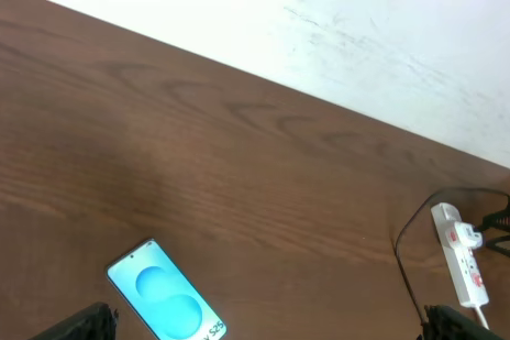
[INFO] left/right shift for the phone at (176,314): left 4.1 inches
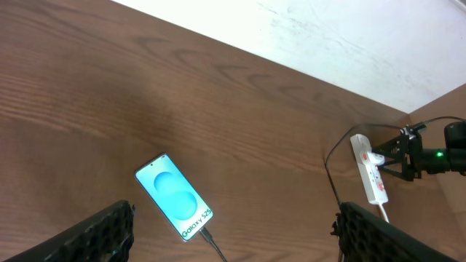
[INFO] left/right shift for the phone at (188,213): left 3.1 inches
